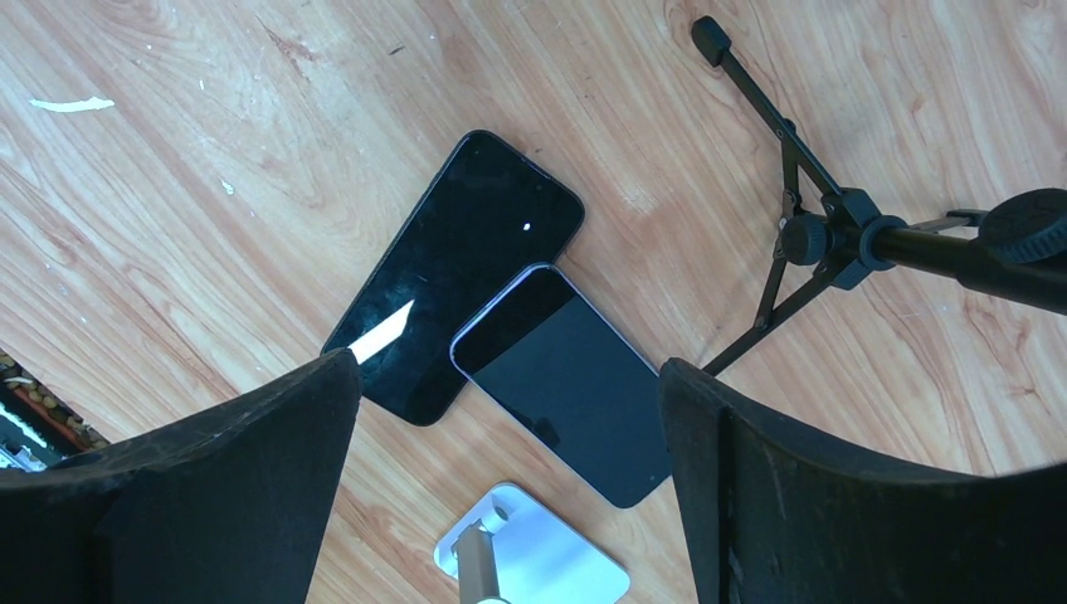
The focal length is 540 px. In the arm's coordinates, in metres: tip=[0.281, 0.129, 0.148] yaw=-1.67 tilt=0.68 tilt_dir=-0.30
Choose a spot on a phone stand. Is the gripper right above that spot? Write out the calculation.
Phone stand: pixel (1009, 264)
Spot straight below the gripper: (481, 282)
Error right in the image: about 0.140 m
Error up in the image: about 0.024 m
Image right, in the arm's axes = (cos(yaw), sin(yaw)) = (cos(-1.67), sin(-1.67)) = (-0.099, -0.995)
Image up, in the arm's axes = (-sin(yaw), cos(yaw)) = (0.995, -0.099)
Move = error right * image right + error up * image up = 0.140 * (-0.099, -0.995) + 0.024 * (0.995, -0.099) = (0.010, -0.142) m
Target = tip + move = (0.281, 0.129) + (0.010, -0.142) = (0.291, -0.013) m
Distance to move = sqrt(0.010^2 + (-0.142)^2) = 0.142 m
Lined up (within 0.02 m)? 0.142 >= 0.02, so no
